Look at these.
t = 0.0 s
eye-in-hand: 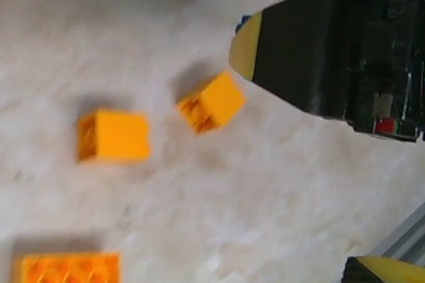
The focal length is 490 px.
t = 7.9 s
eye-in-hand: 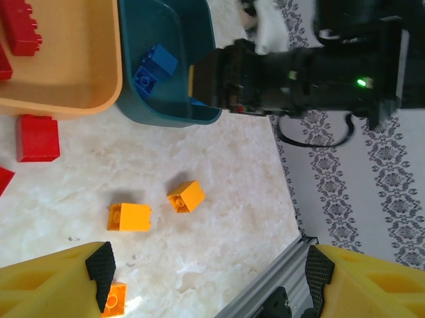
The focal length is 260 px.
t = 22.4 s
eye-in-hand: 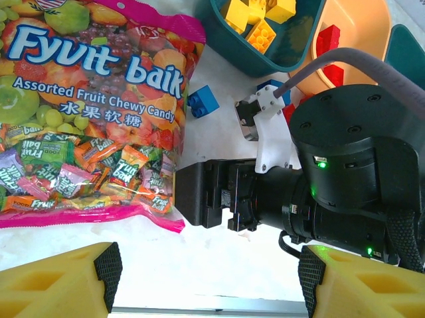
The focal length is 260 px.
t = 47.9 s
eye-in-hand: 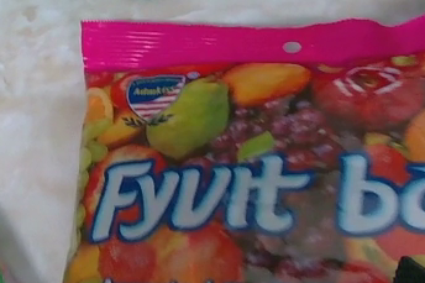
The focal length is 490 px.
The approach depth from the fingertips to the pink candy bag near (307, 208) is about 6.7 cm.
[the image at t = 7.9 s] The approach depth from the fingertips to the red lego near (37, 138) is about 16.4 cm.
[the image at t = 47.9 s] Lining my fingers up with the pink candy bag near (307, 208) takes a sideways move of 5.4 cm right.
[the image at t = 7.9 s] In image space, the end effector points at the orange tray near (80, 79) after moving up.
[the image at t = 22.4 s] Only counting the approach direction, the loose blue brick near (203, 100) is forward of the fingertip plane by 24.9 cm.
